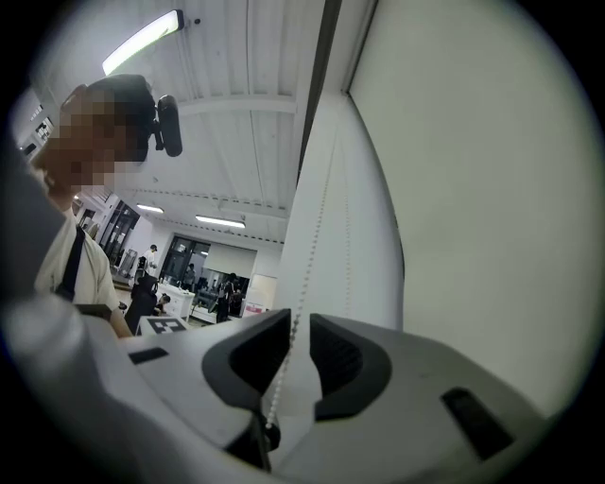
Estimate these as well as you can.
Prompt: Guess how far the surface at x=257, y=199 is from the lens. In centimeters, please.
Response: 243.4 cm

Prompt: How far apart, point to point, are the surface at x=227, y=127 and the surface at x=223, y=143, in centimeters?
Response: 24.4 cm

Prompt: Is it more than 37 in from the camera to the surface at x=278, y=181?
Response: yes

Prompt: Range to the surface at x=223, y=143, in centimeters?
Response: 141.8 cm

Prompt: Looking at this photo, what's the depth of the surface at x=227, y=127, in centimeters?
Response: 122.5 cm

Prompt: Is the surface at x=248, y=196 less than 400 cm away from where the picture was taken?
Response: yes

